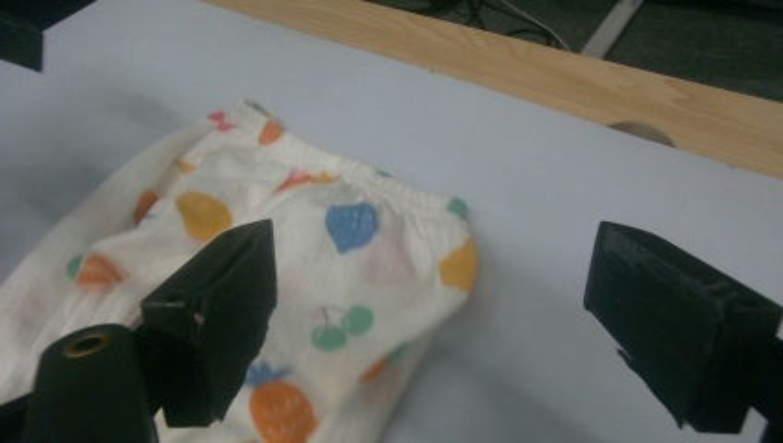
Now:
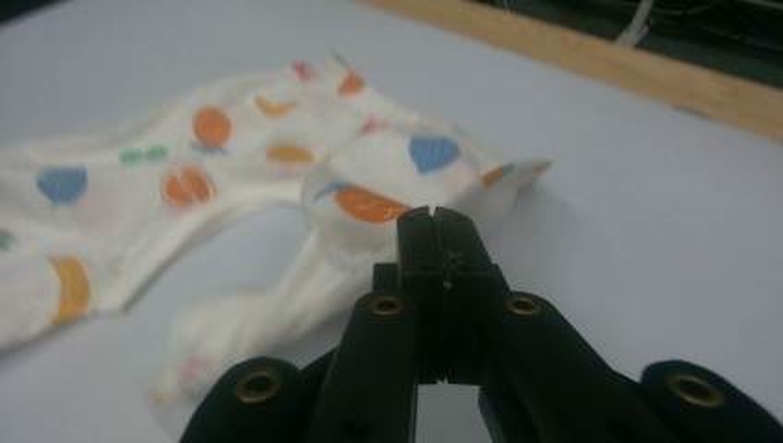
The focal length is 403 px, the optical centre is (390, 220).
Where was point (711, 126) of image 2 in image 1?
[656, 149]
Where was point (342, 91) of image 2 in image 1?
[262, 140]
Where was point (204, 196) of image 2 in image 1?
[108, 279]
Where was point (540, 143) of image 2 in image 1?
[467, 184]
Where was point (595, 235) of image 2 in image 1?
[517, 293]
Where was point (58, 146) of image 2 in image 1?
out of view
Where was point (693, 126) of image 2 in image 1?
[636, 151]
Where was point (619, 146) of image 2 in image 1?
[553, 182]
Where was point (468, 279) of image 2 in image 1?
on the gripper
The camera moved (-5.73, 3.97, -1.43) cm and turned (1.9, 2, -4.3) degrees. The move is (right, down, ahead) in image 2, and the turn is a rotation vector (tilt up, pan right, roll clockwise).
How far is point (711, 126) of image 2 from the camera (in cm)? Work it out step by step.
Match in image 1: (656, 149)
Lens distortion: small
Without the rotation = (656, 149) rotated by (-1.9, -2, 4.3) degrees = (639, 183)
Disparity in x = 639 − 711 = -72 px
Pixels from centre = 639 − 390 = 249 px
Depth = (focal length × move right − pixels from centre × move ahead) / disparity = (403 × (-5.73) − 249 × (-1.43)) / (-72) = (-2309.19 − (-356.07)) / (-72) = -1953.12 / (-72) = 27.1 cm
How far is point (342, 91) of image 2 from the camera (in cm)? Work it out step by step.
Match in image 1: (262, 140)
Lens distortion: small
Without the rotation = (262, 140) rotated by (-1.9, -2, 4.3) degrees = (253, 143)
Disparity in x = 253 − 342 = -89 px
Pixels from centre = 253 − 390 = -137 px
Depth = (focal length × move right − pixels from centre × move ahead) / disparity = (403 × (-5.73) − (-137) × (-1.43)) / (-89) = (-2309.19 − 195.91) / (-89) = -2505.1 / (-89) = 28.1 cm
